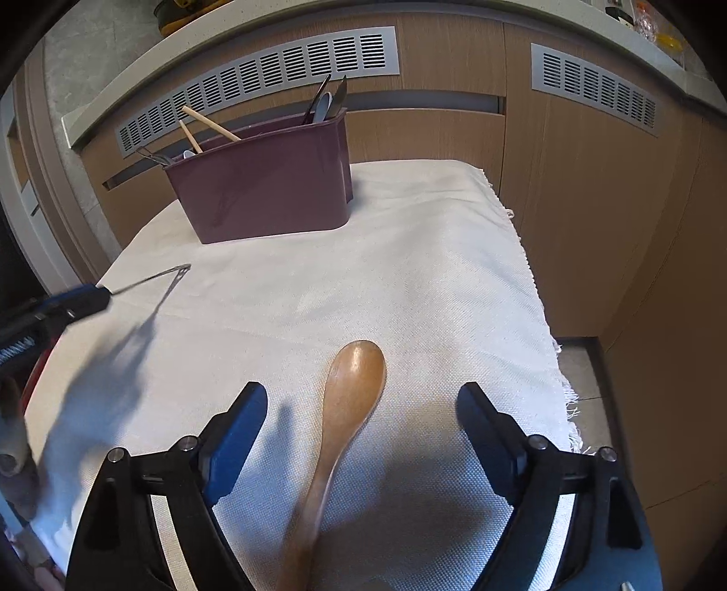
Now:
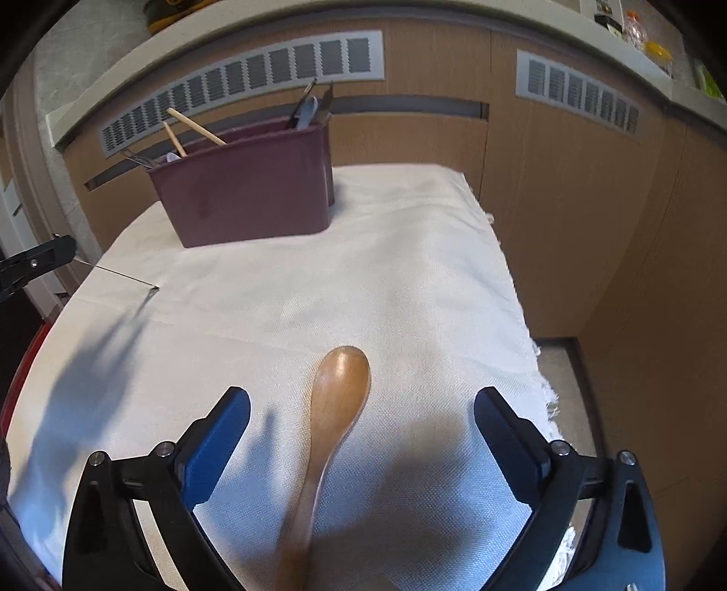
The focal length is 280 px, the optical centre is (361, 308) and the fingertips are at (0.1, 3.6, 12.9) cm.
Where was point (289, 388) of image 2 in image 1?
[303, 383]
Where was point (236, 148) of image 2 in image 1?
[252, 143]
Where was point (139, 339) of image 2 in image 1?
[155, 335]
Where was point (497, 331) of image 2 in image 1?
[517, 327]
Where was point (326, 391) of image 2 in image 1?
[340, 386]
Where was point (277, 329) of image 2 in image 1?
[293, 323]
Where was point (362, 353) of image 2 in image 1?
[378, 347]
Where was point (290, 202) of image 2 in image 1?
[307, 198]
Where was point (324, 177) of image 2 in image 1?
[341, 171]
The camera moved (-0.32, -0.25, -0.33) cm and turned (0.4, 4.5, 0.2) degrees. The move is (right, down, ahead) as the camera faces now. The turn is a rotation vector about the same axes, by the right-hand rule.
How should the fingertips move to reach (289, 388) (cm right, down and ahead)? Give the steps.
Match in image 1: (303, 383)
Lens distortion: small
Without the rotation = (303, 383) rotated by (-0.4, -4.5, -0.2) degrees = (280, 387)
Parallax in x = 280 - 289 = -9 px, too small to triangulate
Estimated depth ≈ 14.6 cm
Right of the camera ≈ -4.0 cm
Down from the camera ≈ 4.4 cm
Offset = (right, down, depth) - fingertips = (-4.0, 4.4, 14.6) - (0.1, 3.6, 12.9) = (-4.1, 0.8, 1.7) cm
Between the fingers? maybe
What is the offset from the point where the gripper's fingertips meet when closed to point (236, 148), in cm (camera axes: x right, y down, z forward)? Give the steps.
Match in image 1: (252, 143)
Lens distortion: too large to triangulate
Estimated depth ≈ 18.6 cm
Right of the camera ≈ -10.3 cm
Down from the camera ≈ -13.2 cm
Offset = (right, down, depth) - fingertips = (-10.3, -13.2, 18.6) - (0.1, 3.6, 12.9) = (-10.4, -16.8, 5.7) cm
Between the fingers? no
